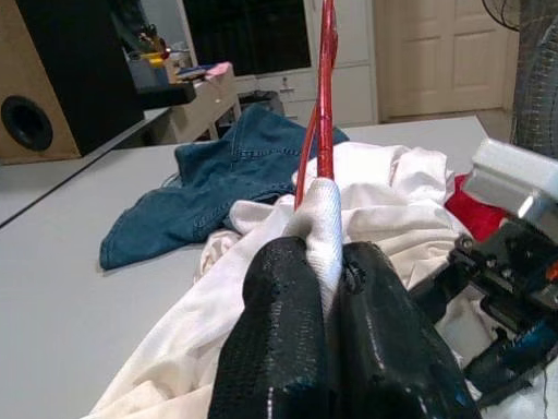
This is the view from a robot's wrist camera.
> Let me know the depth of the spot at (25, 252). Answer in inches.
Roughly 22.8 in from the viewpoint.
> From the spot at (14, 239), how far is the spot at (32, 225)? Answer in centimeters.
My estimate is 4.1 cm.
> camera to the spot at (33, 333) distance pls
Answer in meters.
About 0.422 m from the camera.
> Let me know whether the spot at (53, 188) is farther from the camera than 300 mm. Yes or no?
Yes
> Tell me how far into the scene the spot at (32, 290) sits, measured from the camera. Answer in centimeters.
Maybe 49.1 cm.
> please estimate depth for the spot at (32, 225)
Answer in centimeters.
65.6 cm.
